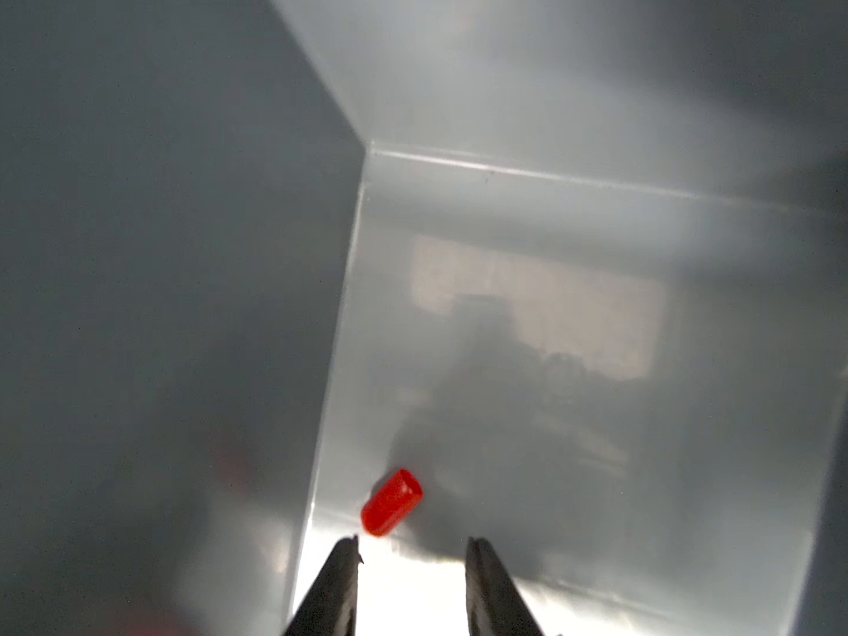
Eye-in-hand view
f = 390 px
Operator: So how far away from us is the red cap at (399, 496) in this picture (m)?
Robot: 0.110 m
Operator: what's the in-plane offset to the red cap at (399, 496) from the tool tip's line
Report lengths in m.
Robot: Left: 0.005 m, then up: 0.002 m
